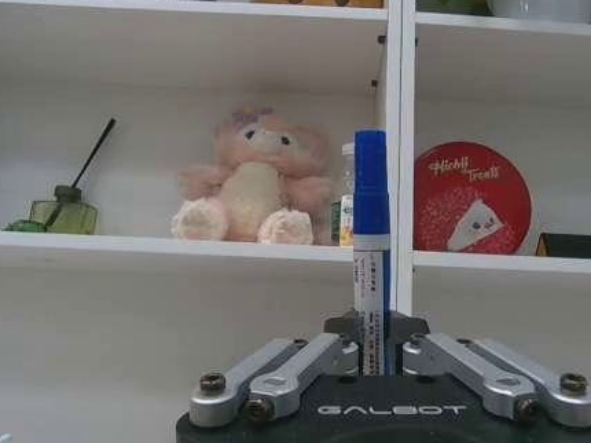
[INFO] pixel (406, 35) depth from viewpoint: 68.0 cm
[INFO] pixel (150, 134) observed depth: 91.1 cm
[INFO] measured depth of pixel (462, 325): 80.7 cm
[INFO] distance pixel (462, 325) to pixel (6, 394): 68.6 cm
